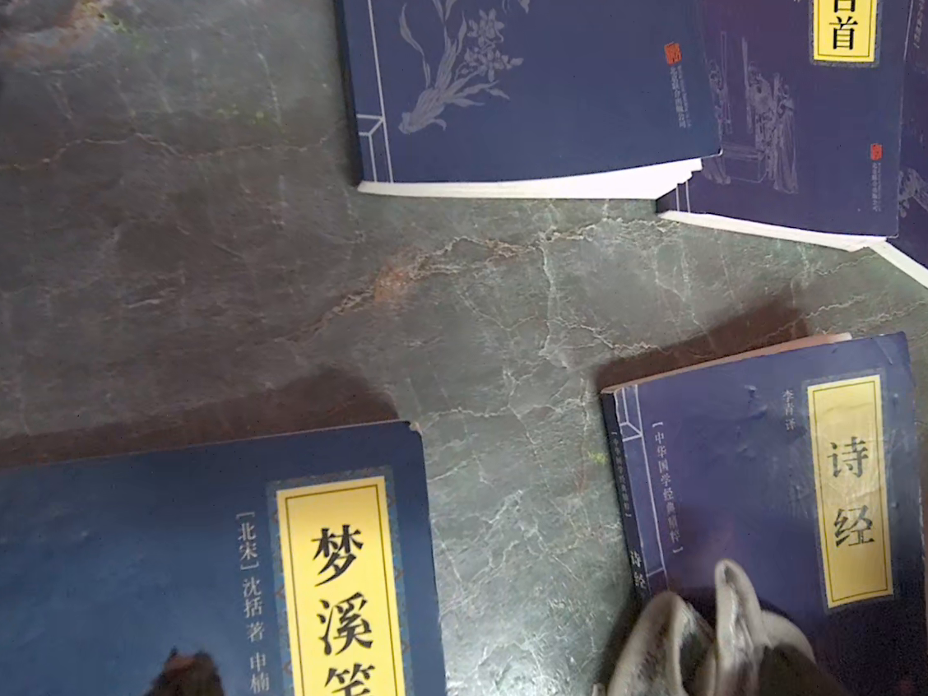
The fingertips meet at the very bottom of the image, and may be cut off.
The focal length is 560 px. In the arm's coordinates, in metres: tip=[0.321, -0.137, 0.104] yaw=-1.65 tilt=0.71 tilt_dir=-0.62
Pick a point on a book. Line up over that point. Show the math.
Book: pixel (767, 472)
Where the gripper would land: (392, 582)
Error right in the picture: about 0.170 m
Error up in the picture: about 0.024 m
Picture right, in the arm's axes = (cos(yaw), sin(yaw)) = (cos(-1.65), sin(-1.65)) = (-0.079, -0.997)
Picture up, in the arm's axes = (-sin(yaw), cos(yaw)) = (0.997, -0.079)
Move = error right * picture right + error up * picture up = 0.170 * (-0.079, -0.997) + 0.024 * (0.997, -0.079) = (0.010, -0.171) m
Goal = tip + move = (0.321, -0.137) + (0.010, -0.171) = (0.331, -0.308) m
Length of the move = sqrt(0.010^2 + (-0.171)^2) = 0.171 m
Lined up already (within 0.02 m)? 0.171 >= 0.02, so no
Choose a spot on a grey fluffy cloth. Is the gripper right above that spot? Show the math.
Grey fluffy cloth: pixel (673, 694)
Where the gripper would land: (392, 582)
Error right in the picture: about 0.103 m
Error up in the picture: about -0.046 m
Picture right, in the arm's axes = (cos(yaw), sin(yaw)) = (cos(-1.65), sin(-1.65)) = (-0.079, -0.997)
Picture up, in the arm's axes = (-sin(yaw), cos(yaw)) = (0.997, -0.079)
Move = error right * picture right + error up * picture up = 0.103 * (-0.079, -0.997) + (-0.046) * (0.997, -0.079) = (-0.054, -0.099) m
Goal = tip + move = (0.321, -0.137) + (-0.054, -0.099) = (0.267, -0.236) m
Length of the move = sqrt((-0.054)^2 + (-0.099)^2) = 0.113 m
Lined up (within 0.02 m)? 0.113 >= 0.02, so no
